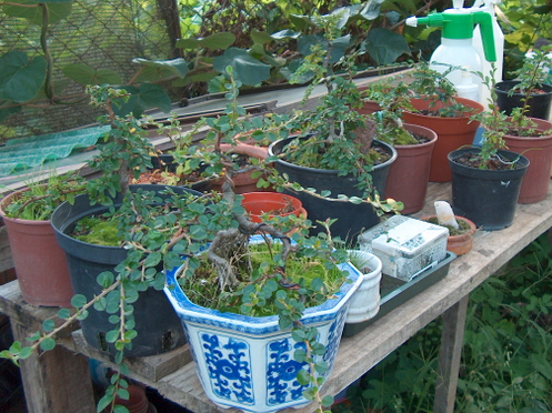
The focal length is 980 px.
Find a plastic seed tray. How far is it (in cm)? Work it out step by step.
Pixel: (402, 292)
Opposite edges: (342, 333), (455, 255)
Apparent span = sqrt((455 - 342)^2 + (333 - 255)^2) = 137 px
Actual span ≈ 22.0 cm
Depth = focal length * actual span / apparent span = 980 * 22.0 / 137 = 157.4 cm
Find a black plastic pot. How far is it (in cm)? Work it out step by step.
Pixel: (104, 259)
Opposite edges: (69, 203), (156, 352)
Apparent span = sqrt((156 - 69)^2 + (352 - 203)^2) = 173 px
Actual span ≈ 24.7 cm
Depth = focal length * actual span / apparent span = 980 * 24.7 / 173 = 139.9 cm
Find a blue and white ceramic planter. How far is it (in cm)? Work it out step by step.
Pixel: (258, 349)
Opposite edges: (196, 360), (340, 335)
Apparent span = sqrt((340 - 196)^2 + (360 - 335)^2) = 146 px
Actual span ≈ 19.2 cm
Depth = focal length * actual span / apparent span = 980 * 19.2 / 146 = 128.9 cm
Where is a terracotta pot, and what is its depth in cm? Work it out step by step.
Pixel: (37, 260)
Opposite edges: (9, 194), (58, 305)
Apparent span = sqrt((58 - 9)^2 + (305 - 194)^2) = 121 px
Actual span ≈ 18.9 cm
Depth = focal length * actual span / apparent span = 980 * 18.9 / 121 = 153.1 cm
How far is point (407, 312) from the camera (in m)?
1.552
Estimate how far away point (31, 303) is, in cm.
157.0
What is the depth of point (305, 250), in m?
1.307
